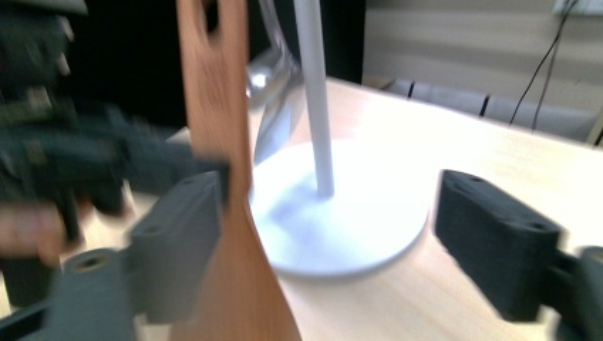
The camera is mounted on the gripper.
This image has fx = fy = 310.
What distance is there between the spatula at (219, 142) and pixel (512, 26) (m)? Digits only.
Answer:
1.406
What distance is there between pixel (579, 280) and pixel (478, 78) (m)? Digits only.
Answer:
1.513
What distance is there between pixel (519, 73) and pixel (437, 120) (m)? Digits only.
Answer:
1.041
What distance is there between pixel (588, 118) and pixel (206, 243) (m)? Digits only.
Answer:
1.512
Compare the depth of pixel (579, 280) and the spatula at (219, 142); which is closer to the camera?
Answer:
pixel (579, 280)
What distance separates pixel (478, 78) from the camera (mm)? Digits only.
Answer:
1328
